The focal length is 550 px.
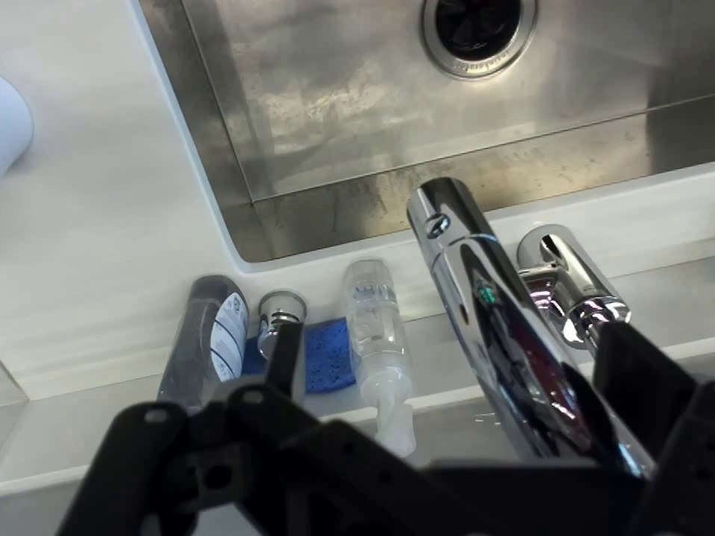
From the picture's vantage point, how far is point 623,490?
0.295ft

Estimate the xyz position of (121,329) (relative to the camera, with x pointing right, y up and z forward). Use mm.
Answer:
(-226, -59, 518)

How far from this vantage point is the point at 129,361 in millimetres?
538

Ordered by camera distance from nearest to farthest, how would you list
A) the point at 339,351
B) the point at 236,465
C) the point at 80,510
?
the point at 80,510 < the point at 236,465 < the point at 339,351

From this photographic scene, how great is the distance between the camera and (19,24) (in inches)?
14.81

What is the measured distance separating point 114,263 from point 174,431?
0.419 metres

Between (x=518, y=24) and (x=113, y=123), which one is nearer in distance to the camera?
(x=113, y=123)

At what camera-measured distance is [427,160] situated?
638mm

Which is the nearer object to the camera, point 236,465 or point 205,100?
point 236,465

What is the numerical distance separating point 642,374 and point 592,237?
0.401 metres

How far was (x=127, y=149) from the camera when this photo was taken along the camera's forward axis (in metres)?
0.428

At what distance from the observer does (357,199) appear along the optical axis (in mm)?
594

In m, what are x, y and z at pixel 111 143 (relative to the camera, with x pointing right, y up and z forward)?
(-0.192, 0.097, 0.425)

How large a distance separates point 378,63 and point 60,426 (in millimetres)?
482

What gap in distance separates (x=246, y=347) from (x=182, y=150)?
0.180m

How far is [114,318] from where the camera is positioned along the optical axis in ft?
1.675

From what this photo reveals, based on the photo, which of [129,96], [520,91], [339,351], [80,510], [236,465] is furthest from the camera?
[520,91]

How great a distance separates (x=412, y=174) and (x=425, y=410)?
277 mm

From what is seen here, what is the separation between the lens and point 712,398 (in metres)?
0.114

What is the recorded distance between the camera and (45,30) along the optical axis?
1.247 feet

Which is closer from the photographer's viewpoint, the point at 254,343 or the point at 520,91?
the point at 254,343

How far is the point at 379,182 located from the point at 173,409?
0.527m

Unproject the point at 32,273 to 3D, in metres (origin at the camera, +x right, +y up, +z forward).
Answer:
(-0.287, -0.005, 0.479)
